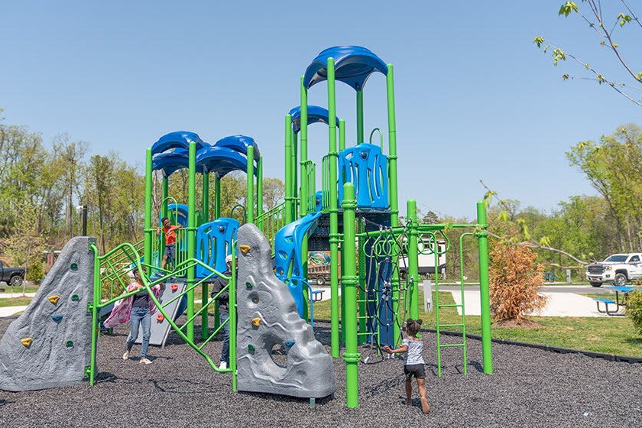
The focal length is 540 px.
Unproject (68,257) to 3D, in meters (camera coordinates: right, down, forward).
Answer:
(-3.33, 0.58, 7.08)

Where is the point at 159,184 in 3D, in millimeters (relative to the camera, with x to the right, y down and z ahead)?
(-11811, -2148, 39328)

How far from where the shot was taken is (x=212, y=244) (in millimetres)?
10818

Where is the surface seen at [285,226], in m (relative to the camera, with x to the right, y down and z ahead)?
(-0.62, 0.22, 9.46)

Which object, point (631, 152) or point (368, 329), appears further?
point (631, 152)

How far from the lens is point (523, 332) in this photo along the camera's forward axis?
40.5ft

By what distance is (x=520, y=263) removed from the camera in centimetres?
1330

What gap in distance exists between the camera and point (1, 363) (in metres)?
6.72

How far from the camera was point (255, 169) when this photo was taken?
13284 millimetres

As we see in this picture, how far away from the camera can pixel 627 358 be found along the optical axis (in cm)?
848

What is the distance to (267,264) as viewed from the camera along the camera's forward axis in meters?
6.61

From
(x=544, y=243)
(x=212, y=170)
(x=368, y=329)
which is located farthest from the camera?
(x=212, y=170)

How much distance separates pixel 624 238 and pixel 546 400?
4993cm

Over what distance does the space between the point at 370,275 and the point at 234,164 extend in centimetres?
485

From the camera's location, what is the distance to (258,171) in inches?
481

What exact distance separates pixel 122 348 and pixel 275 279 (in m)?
5.28

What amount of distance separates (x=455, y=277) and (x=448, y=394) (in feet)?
135

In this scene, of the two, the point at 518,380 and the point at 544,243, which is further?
the point at 518,380

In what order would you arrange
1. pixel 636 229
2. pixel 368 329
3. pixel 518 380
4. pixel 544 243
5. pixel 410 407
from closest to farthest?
1. pixel 544 243
2. pixel 410 407
3. pixel 518 380
4. pixel 368 329
5. pixel 636 229

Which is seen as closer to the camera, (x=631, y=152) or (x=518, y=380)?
(x=518, y=380)

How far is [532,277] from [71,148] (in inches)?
1703

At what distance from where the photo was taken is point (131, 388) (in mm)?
6908

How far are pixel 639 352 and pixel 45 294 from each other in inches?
379
